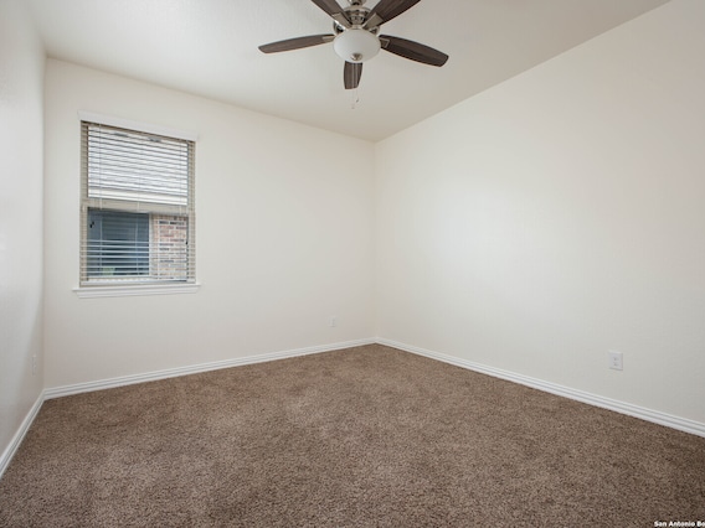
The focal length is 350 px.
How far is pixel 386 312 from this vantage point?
14.0ft

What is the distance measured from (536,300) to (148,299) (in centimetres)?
321

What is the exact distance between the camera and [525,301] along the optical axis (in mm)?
2821

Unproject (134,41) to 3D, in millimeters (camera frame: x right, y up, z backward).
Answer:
(-1495, 1533, -2479)

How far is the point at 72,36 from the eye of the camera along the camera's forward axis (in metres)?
2.44

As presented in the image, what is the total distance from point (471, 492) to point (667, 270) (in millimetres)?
1780

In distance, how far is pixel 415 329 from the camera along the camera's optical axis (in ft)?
12.8

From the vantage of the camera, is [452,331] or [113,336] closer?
[113,336]

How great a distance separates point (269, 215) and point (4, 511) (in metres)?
2.71

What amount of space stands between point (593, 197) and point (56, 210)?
391 centimetres

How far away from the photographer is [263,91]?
315 centimetres

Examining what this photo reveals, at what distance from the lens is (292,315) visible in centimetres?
378

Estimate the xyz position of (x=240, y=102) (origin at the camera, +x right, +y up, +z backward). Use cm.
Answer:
(-106, 153, -336)

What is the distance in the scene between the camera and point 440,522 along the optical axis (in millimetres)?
1318

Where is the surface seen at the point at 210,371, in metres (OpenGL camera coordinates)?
(-1.30, -0.98, -3.27)

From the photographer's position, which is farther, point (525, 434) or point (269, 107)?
point (269, 107)

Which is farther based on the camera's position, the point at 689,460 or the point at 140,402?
the point at 140,402

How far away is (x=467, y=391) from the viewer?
8.81ft

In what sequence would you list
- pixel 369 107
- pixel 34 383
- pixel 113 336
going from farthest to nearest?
pixel 369 107 → pixel 113 336 → pixel 34 383

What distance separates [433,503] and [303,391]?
150 centimetres

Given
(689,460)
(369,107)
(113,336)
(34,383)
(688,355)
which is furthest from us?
(369,107)

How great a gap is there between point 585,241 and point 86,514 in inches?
122

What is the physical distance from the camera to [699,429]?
1933 mm
